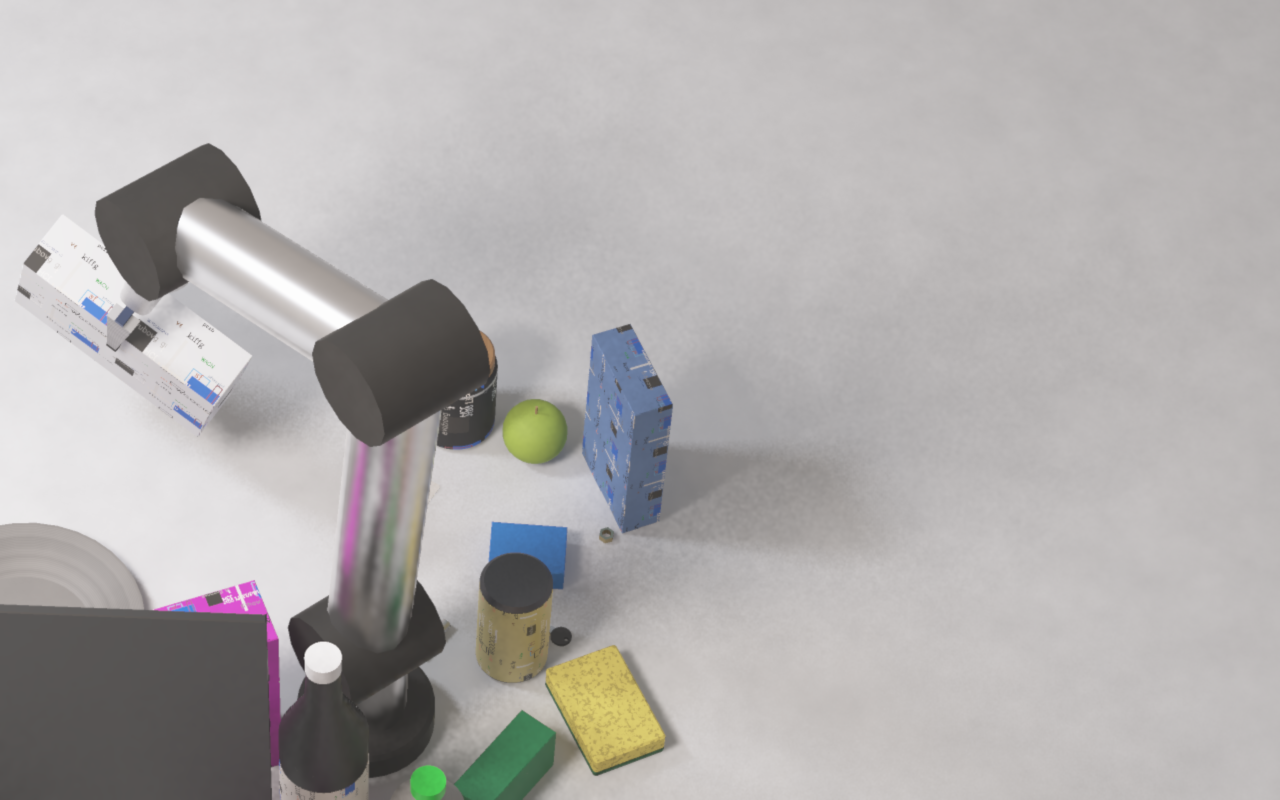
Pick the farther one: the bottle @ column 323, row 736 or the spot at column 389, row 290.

It would be the spot at column 389, row 290.

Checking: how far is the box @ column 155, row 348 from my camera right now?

3.26 meters or so.

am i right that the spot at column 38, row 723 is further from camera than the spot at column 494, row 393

no

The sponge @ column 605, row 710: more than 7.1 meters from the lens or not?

no

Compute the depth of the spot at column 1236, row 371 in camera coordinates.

About 3.63 meters from the camera.

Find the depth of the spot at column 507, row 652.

Depth: 3.32 meters.

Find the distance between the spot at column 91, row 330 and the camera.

I'd say 3.30 meters.

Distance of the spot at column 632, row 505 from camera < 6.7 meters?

yes

